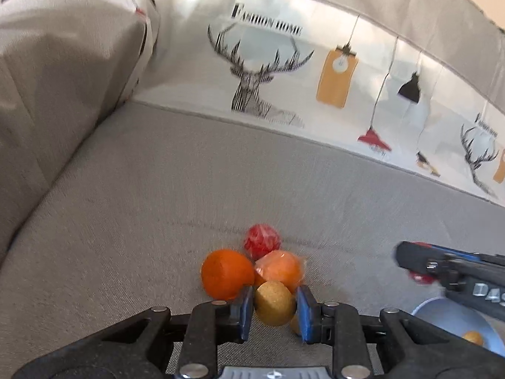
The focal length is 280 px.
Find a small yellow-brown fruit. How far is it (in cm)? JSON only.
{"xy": [274, 303], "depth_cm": 13.6}
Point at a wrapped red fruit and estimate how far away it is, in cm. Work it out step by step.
Location: (262, 237)
Edge pixels: (243, 249), (276, 231)
Span in the image = √((276 - 243)² + (249 - 231)²) = 38 px
True span ≈ 3.1 cm
Distance from the camera = focal length · true span / span in the image = 280 · 3.1 / 38 = 22.8 cm
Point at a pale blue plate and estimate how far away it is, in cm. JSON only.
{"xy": [439, 317], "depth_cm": 23.7}
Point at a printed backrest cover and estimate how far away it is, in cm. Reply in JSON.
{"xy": [321, 74], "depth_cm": 44.9}
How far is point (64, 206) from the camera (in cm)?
17.8
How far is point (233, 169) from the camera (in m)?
0.307
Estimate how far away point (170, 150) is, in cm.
29.1
